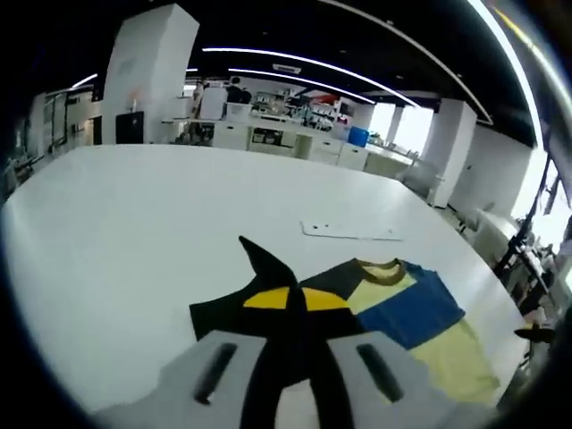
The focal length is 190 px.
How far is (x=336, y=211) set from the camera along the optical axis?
0.53 m

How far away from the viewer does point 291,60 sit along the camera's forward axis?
4.38 metres

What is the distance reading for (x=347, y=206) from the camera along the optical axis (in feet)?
1.89

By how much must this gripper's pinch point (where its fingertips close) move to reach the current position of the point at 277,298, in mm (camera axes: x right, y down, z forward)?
(-7, 0, -25)

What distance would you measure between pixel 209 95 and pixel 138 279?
7.298ft

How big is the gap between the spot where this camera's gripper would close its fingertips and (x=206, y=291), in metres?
0.17

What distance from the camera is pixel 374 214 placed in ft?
1.84

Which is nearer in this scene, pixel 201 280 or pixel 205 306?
pixel 205 306

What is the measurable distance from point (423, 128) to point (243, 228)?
5896mm

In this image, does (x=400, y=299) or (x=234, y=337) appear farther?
(x=400, y=299)

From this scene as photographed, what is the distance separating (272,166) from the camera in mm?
760

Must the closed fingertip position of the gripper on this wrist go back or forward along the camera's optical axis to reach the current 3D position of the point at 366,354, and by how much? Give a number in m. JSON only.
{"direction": "back", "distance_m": 0.072}

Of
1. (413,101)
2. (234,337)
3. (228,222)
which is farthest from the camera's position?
(413,101)

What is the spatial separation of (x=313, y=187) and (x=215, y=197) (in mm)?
332

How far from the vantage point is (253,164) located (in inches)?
29.22

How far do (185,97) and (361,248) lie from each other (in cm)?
242.3

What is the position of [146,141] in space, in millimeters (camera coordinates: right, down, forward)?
(-1847, -854, 1704)

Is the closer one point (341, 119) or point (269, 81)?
point (341, 119)

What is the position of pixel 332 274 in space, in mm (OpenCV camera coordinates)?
(65, 112, 310)

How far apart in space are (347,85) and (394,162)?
4674 mm

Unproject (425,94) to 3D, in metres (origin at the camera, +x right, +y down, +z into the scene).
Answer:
(3.683, -3.241, 3.569)

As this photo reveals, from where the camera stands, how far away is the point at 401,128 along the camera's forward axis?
503.3cm

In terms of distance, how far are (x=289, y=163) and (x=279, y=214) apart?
458 millimetres

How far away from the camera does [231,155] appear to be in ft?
2.64

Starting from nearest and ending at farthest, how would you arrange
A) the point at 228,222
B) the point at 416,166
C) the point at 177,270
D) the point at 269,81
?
the point at 177,270 < the point at 228,222 < the point at 416,166 < the point at 269,81

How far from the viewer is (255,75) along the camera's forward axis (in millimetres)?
5266

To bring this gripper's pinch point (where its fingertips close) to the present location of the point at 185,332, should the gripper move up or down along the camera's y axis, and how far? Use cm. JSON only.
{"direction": "down", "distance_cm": 10.0}
